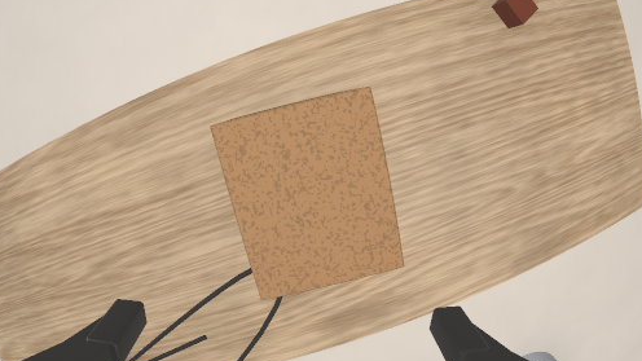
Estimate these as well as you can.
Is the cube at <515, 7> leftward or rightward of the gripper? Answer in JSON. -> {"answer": "right"}
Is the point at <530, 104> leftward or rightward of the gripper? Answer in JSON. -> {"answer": "right"}
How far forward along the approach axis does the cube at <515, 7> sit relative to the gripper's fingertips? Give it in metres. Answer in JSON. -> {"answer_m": 0.117}
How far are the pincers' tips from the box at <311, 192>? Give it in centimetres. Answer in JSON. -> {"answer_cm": 5.9}
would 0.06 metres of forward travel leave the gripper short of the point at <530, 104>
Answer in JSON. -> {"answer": true}
